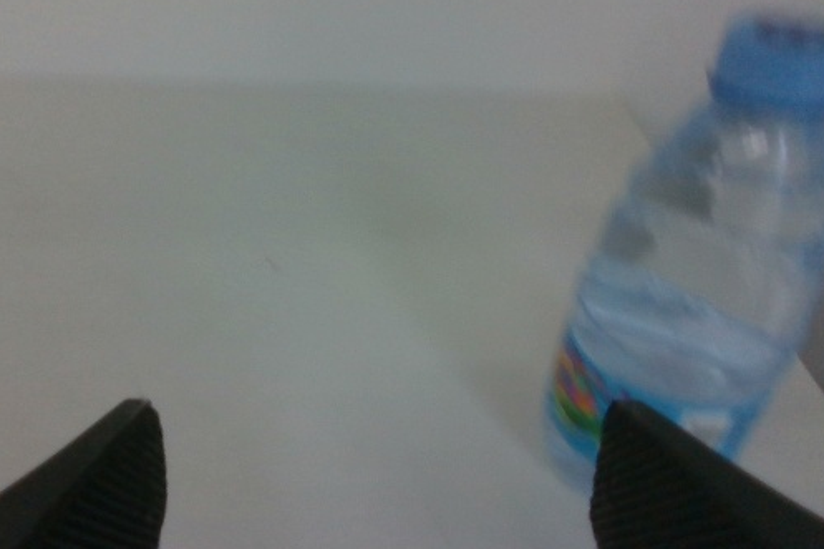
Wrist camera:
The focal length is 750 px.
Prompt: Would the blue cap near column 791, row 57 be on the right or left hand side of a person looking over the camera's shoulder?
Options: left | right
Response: right

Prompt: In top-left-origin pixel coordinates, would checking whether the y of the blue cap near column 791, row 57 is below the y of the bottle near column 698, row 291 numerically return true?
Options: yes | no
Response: yes

